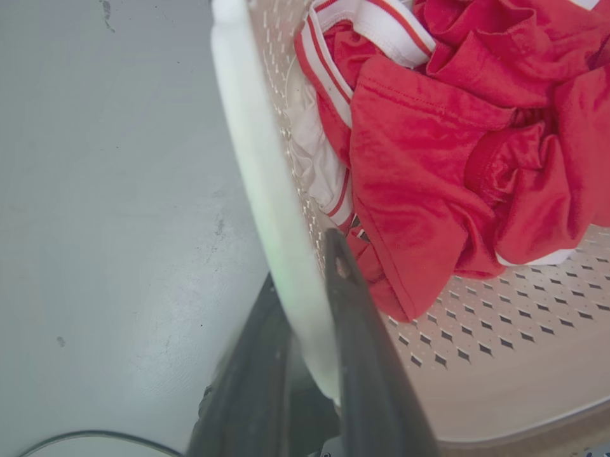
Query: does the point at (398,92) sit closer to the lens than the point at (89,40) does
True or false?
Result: True.
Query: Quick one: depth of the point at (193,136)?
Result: 38.4cm.
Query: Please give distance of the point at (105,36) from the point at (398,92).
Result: 37.3cm.
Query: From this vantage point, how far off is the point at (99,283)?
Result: 40.2cm.
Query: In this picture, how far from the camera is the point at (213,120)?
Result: 38.3cm.
